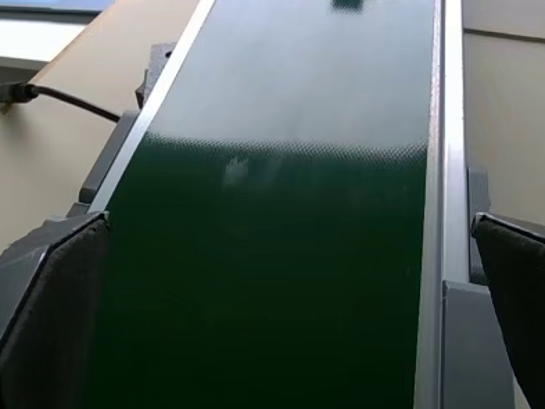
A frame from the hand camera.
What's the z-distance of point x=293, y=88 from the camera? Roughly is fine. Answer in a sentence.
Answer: The distance from the camera to point x=293, y=88 is 19 cm.
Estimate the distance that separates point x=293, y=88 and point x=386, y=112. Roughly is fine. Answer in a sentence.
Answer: The distance separating point x=293, y=88 and point x=386, y=112 is roughly 3 cm.
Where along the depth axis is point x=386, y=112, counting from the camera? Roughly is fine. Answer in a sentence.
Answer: From the viewpoint of this photo, point x=386, y=112 is 18 cm away.
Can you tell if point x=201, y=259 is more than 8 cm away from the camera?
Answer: yes
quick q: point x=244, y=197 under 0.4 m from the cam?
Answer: yes
